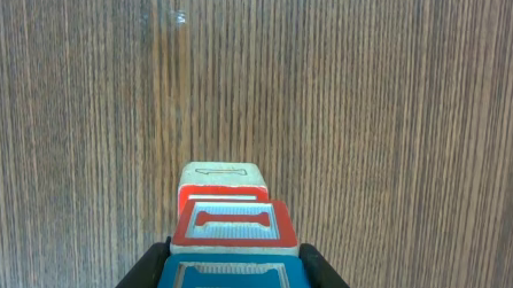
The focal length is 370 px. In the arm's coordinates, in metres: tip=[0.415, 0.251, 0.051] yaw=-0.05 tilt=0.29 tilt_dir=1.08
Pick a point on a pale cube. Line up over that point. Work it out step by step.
Pale cube: at (222, 172)
Where the gripper would land: (219, 186)
Offset right in the image ≈ 0.000 m
Offset up in the image ≈ 0.010 m
Image right, in the arm's axes = (cos(yaw), sin(yaw)) = (cos(-0.05), sin(-0.05)) = (0.999, -0.050)
Image up, in the arm's axes = (-sin(yaw), cos(yaw)) = (0.050, 0.999)
Move = offset right * image right + offset up * image up = 0.000 * (0.999, -0.050) + 0.010 * (0.050, 0.999) = (0.001, 0.010) m
Goal = tip + move = (0.415, 0.251) + (0.001, 0.010) = (0.416, 0.261) m
Length of the move = sqrt(0.001^2 + 0.010^2) = 0.010 m
Lined up to begin with (within 0.02 m)? 0.010 < 0.02, so yes
